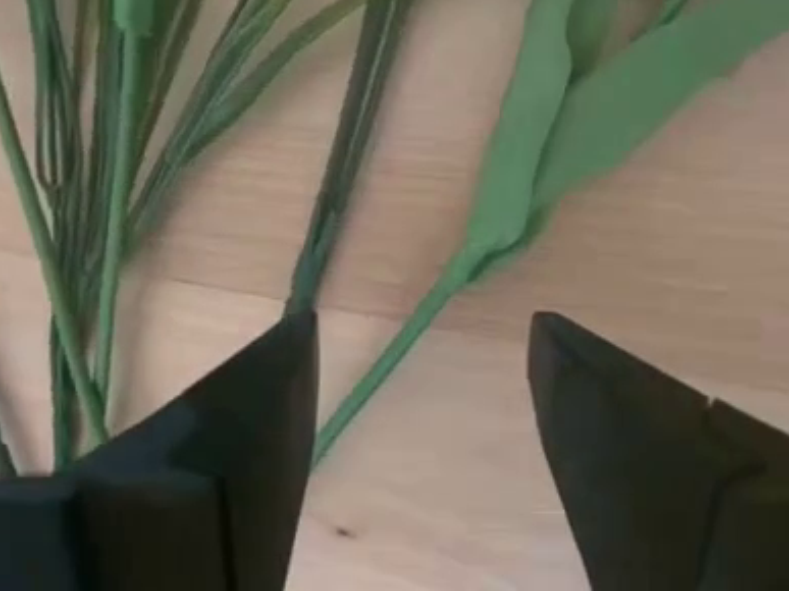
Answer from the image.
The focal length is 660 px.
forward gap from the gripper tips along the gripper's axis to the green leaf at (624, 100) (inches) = 1.4
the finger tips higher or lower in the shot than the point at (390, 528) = higher
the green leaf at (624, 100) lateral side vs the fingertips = right
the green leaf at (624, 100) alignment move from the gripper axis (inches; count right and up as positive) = 1.6, 1.2
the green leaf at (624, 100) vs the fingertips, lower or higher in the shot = higher
